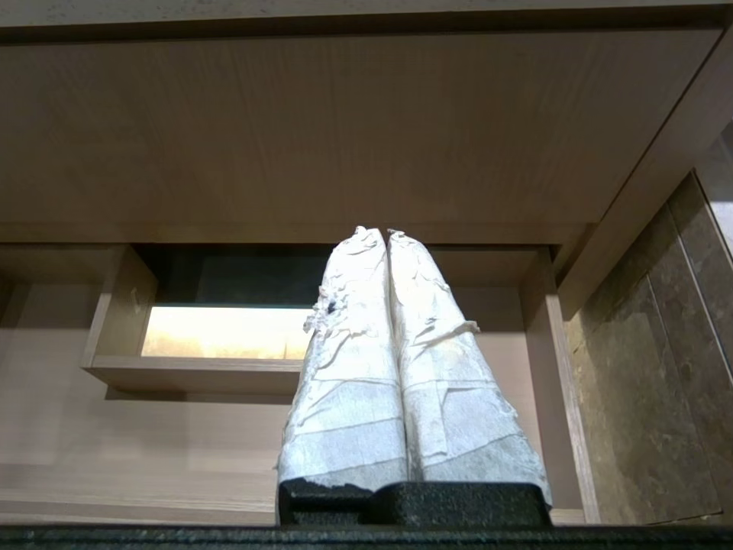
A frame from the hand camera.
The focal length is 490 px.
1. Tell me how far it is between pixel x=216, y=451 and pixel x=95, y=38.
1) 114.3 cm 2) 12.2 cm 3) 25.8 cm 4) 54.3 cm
4)
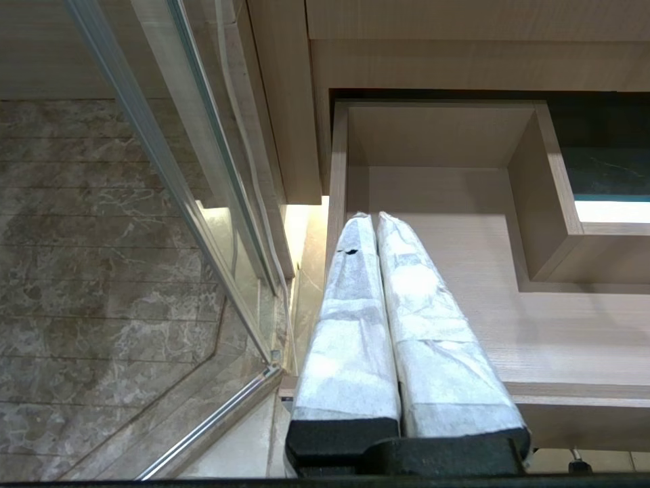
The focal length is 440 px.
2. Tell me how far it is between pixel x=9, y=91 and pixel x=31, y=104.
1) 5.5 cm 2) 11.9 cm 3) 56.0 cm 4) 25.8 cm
1)
